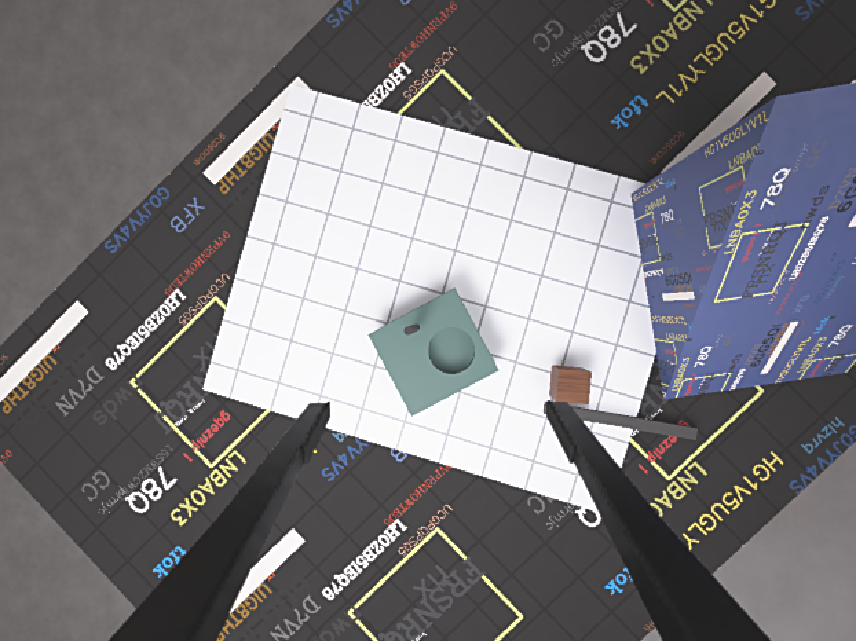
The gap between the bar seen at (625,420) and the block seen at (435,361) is 4.7 centimetres.
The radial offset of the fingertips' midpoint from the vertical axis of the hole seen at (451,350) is 0.7 centimetres.
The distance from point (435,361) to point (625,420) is 15.3 centimetres.
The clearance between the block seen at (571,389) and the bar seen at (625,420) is 0.5 centimetres.
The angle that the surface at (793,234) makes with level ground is 43°.
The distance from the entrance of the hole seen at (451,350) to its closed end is 0.9 centimetres.
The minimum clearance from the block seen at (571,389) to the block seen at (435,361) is 4.3 centimetres.
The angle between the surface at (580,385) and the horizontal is 0°.
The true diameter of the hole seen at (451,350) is 3.4 centimetres.
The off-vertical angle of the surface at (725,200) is 0°.
